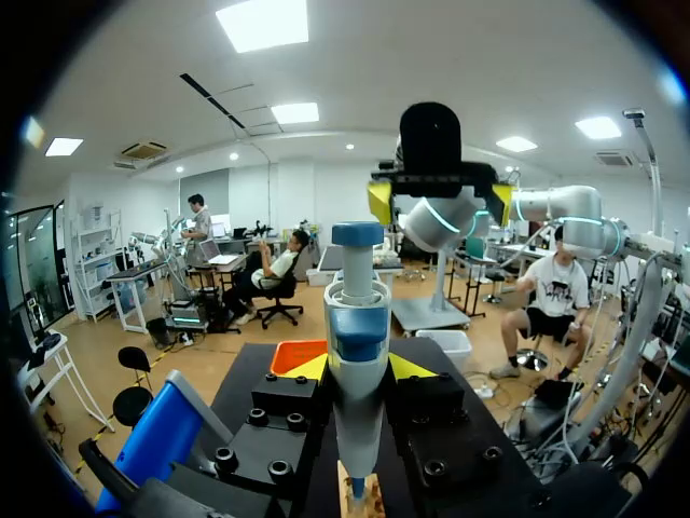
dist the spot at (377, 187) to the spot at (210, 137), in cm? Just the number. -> 401
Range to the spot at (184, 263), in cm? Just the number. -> 233
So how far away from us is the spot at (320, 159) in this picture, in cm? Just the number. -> 485
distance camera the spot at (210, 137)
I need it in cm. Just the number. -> 269
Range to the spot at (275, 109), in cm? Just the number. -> 221
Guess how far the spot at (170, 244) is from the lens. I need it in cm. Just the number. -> 214
